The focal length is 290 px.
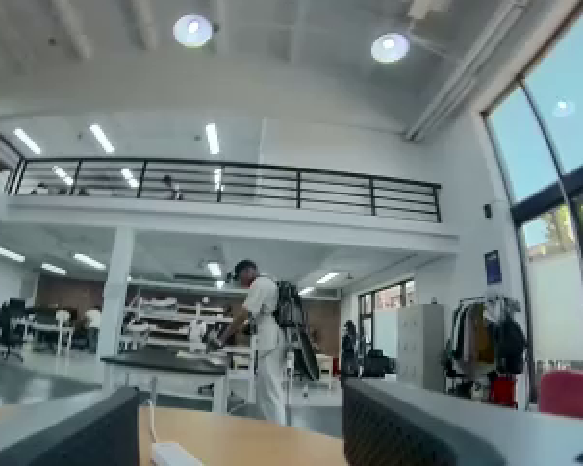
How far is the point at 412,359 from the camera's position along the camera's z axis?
4829 mm

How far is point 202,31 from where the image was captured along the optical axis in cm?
314.6

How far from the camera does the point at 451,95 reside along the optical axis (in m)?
4.275

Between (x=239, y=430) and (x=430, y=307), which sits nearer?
(x=239, y=430)

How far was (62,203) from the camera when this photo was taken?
11.303ft

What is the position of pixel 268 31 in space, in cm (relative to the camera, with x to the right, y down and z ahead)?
(-28.7, -330.3, 426.0)

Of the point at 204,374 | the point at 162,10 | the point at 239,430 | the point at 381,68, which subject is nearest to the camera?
the point at 239,430

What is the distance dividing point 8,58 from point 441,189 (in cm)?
818.4

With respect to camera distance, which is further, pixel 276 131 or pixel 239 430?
pixel 276 131

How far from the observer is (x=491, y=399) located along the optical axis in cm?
317.5

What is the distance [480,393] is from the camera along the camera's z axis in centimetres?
335.7

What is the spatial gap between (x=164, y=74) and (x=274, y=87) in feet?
6.250

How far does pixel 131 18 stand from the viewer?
3623 millimetres

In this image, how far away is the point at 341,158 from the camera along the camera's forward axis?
5.129 metres

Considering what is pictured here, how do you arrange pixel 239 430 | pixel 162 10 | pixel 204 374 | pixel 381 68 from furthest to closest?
1. pixel 381 68
2. pixel 162 10
3. pixel 204 374
4. pixel 239 430

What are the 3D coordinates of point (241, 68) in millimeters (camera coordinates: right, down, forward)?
(-798, -2873, 4645)

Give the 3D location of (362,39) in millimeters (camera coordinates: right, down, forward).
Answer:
(1237, -3142, 4310)

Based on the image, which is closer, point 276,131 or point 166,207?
point 166,207

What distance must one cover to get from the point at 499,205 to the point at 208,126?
518.4cm

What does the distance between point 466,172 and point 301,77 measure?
3211 millimetres

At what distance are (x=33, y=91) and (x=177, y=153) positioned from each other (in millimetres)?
3292

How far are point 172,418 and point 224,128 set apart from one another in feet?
18.505

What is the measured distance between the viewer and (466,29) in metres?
3.576
